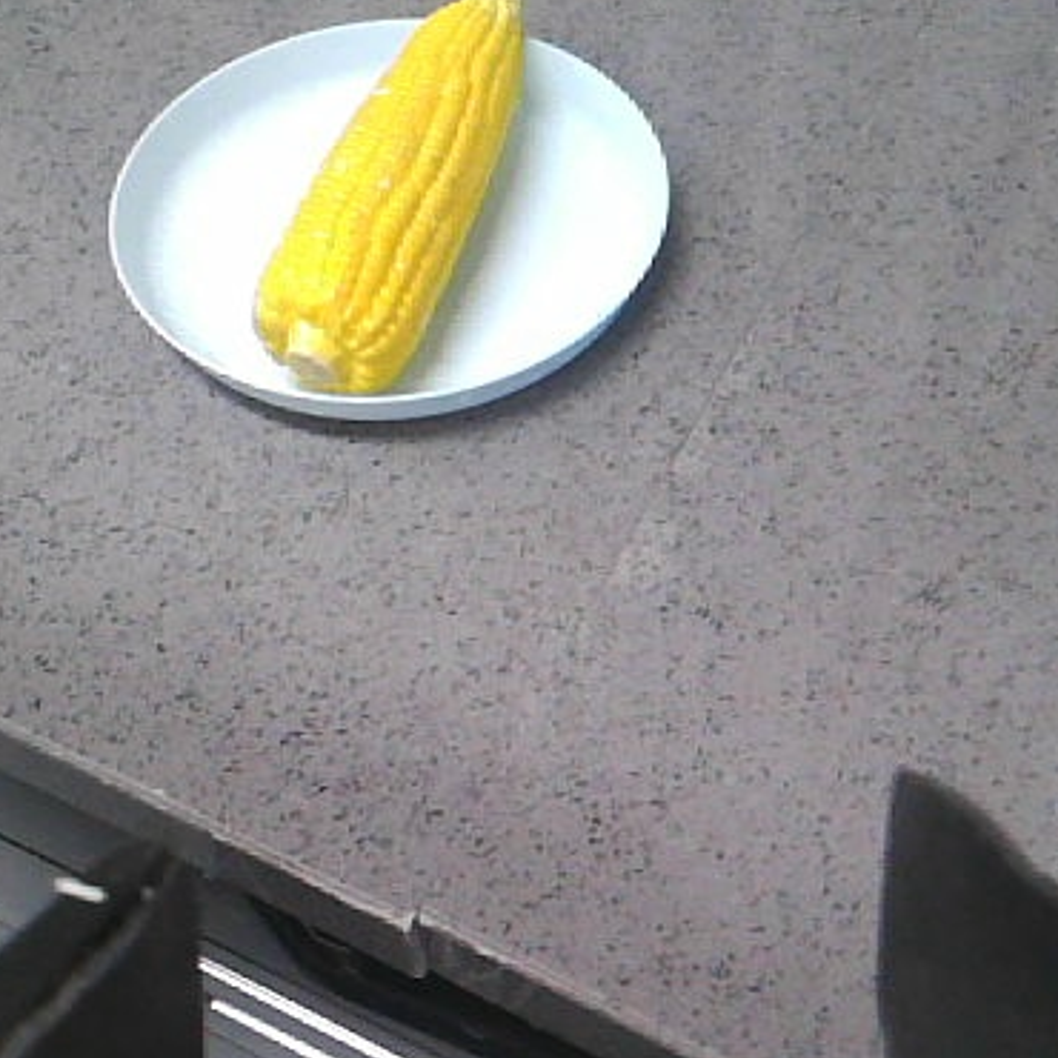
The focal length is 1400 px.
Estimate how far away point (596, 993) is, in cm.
32.9
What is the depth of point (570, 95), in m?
0.497
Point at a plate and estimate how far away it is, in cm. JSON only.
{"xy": [221, 167], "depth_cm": 49.3}
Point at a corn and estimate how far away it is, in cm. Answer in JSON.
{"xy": [361, 267], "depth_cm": 40.8}
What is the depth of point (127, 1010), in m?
0.098
